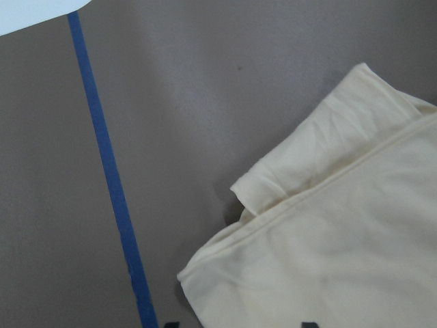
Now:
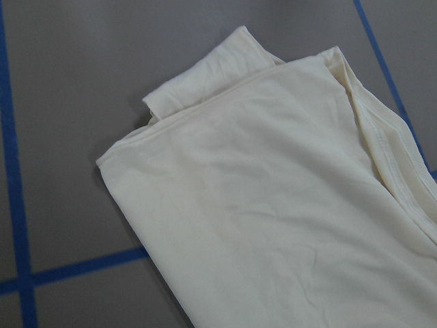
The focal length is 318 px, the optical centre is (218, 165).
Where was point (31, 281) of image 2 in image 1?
out of view
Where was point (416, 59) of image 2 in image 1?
out of view
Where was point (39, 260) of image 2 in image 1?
out of view
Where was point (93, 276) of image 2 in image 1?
out of view
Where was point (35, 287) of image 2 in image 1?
out of view
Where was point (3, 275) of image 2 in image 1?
out of view
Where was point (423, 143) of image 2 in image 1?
out of view
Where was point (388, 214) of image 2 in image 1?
out of view
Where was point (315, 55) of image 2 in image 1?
out of view
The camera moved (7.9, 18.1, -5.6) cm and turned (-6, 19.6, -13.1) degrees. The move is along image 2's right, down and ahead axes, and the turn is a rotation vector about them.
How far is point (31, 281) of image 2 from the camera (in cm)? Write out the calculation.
In image 1: out of view, so can't triangulate
Estimated depth ~ 21.8 cm
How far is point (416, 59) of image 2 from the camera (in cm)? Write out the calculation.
In image 1: out of view, so can't triangulate
Estimated depth ~ 39.1 cm
